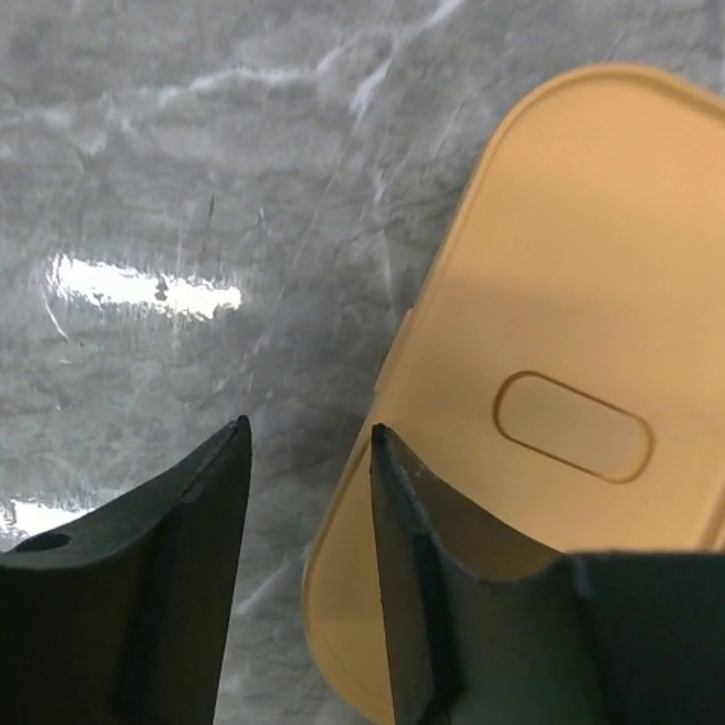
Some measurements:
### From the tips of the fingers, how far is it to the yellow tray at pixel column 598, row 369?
8.2 cm in a straight line.

